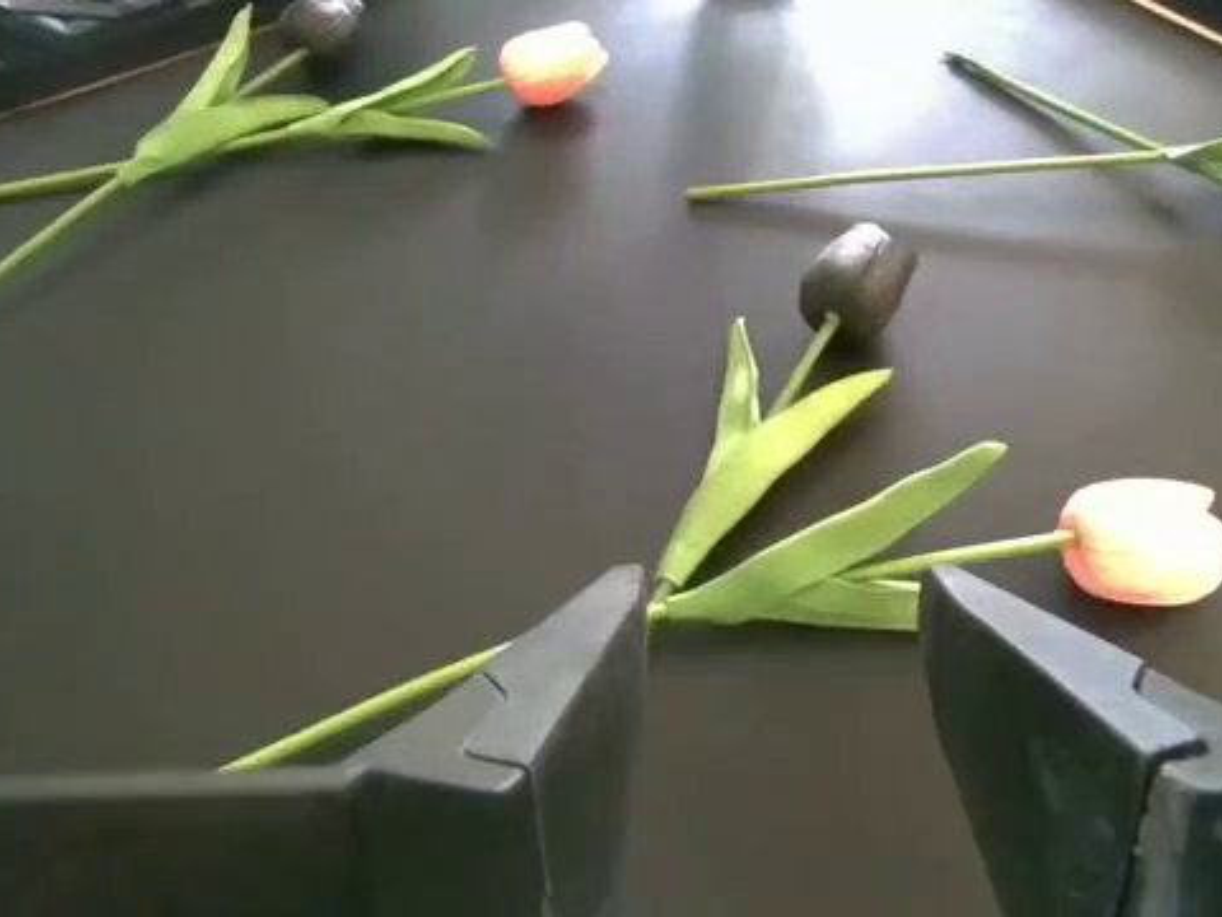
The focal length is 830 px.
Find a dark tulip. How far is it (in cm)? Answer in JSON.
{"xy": [859, 276], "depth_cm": 28.1}
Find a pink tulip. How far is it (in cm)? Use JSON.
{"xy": [1141, 541], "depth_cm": 22.5}
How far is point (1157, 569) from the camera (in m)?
0.224
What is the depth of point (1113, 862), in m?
0.065
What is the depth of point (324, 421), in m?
0.298
